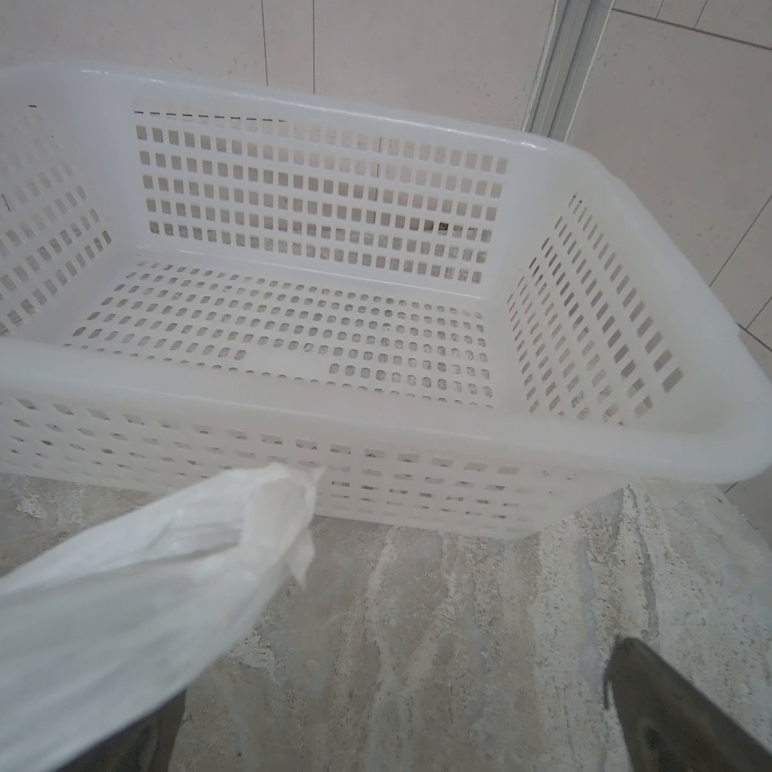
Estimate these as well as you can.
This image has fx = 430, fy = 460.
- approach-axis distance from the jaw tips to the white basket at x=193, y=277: 262 mm.
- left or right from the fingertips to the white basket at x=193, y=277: Left.
